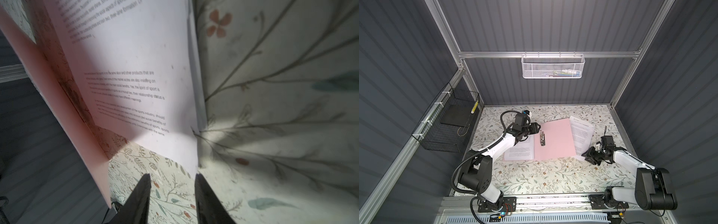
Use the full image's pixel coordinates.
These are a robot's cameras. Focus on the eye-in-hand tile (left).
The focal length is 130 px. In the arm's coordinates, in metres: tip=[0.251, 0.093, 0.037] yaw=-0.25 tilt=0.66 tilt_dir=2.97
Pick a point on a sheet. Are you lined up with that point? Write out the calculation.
Sheet: pixel (135, 58)
Going straight down, the gripper lands at: (191, 155)
Error right in the picture ≈ -0.056 m
Error up in the picture ≈ 0.073 m
Picture right, in the arm's axes = (cos(yaw), sin(yaw)) = (cos(-0.25), sin(-0.25)) = (0.969, -0.247)
Picture up, in the arm's axes = (-sin(yaw), cos(yaw)) = (0.247, 0.969)
Move = error right × picture right + error up × picture up = -0.056 × (0.969, -0.247) + 0.073 × (0.247, 0.969) = (-0.036, 0.085) m
Goal = tip + move = (0.251, 0.093) + (-0.036, 0.085) = (0.215, 0.178) m
Length of the move = √((-0.036)² + 0.085²) = 0.092 m
Lined up (within 0.02 m)? 0.092 ≥ 0.02, so no
